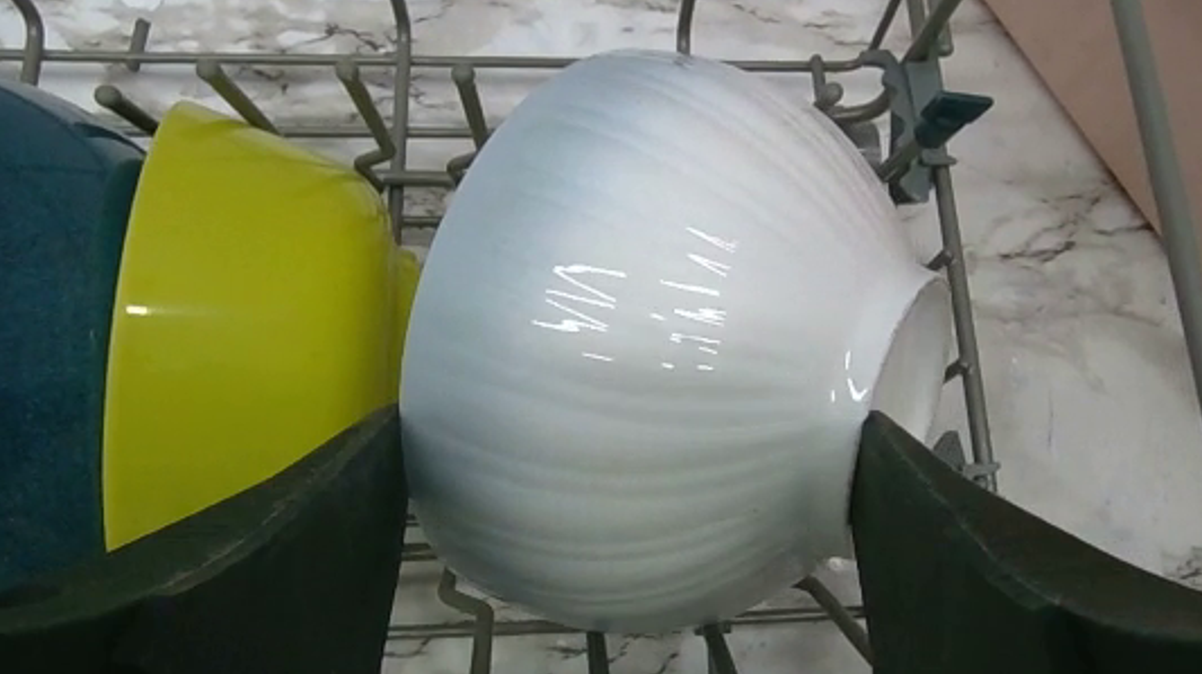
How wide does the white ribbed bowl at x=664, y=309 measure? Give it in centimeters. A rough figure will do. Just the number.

7

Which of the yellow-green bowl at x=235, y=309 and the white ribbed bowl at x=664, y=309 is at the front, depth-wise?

white ribbed bowl

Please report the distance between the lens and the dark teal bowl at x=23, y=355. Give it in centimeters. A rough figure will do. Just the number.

14

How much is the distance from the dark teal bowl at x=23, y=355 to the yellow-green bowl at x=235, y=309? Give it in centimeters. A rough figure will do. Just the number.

3

